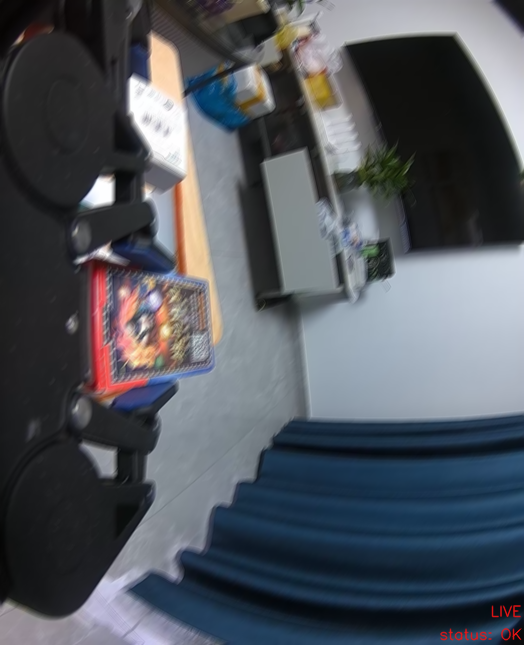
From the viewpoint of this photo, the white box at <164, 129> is 6.4 in away.
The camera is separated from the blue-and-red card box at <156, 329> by 5.2 in.
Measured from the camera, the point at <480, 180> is 40.7 in away.
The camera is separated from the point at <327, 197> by 47.3 in.
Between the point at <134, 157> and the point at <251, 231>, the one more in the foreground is the point at <134, 157>.
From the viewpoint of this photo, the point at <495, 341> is 45.7 in away.
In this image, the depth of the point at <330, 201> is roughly 47.1 in.
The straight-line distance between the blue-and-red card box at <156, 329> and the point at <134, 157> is 3.0 in.
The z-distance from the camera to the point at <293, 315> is 69.9 in.
